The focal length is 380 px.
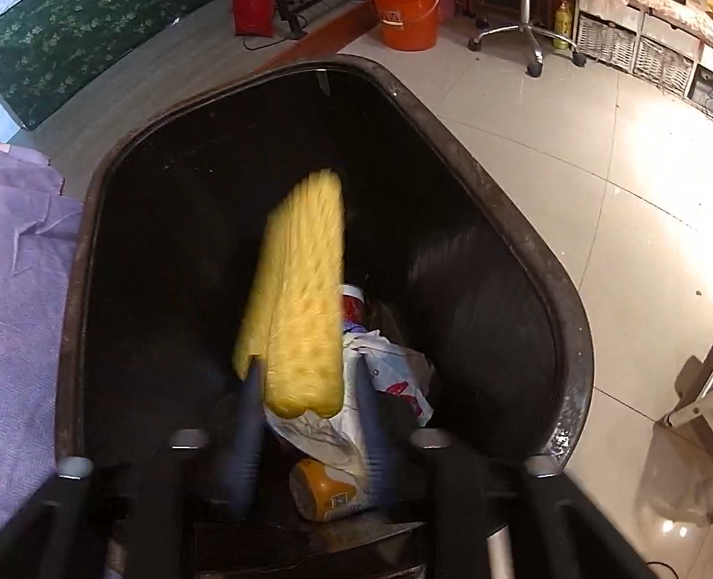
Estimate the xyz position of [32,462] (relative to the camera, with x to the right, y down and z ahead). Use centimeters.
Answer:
(-13.2, 7.6, 10.5)

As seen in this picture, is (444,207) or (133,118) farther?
(133,118)

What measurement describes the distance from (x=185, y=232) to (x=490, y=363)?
0.242m

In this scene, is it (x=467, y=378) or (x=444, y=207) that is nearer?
(x=444, y=207)

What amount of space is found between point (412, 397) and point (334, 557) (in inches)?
7.72

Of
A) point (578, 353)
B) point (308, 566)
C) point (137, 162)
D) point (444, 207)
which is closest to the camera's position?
point (308, 566)

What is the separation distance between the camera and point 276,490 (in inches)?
11.81

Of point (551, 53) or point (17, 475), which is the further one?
point (551, 53)

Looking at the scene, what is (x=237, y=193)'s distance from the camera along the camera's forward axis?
0.298 m

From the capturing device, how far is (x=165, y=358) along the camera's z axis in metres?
0.221

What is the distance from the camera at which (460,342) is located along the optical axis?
0.747ft

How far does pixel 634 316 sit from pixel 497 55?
113.3 cm

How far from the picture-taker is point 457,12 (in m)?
1.487

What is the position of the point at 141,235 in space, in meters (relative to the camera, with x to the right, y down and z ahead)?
(-0.146, -0.036, 0.230)

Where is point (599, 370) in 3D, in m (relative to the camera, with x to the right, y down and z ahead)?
(0.492, 0.164, 0.650)

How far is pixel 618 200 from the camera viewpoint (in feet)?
2.755

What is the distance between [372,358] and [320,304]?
196mm

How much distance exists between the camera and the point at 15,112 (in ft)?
4.321

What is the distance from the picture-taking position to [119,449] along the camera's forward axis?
0.139 m

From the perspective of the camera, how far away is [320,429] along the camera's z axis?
0.275 meters

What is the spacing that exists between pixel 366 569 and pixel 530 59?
1655mm

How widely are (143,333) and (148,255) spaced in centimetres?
6.1

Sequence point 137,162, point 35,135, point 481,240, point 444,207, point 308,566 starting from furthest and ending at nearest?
point 35,135, point 137,162, point 444,207, point 481,240, point 308,566
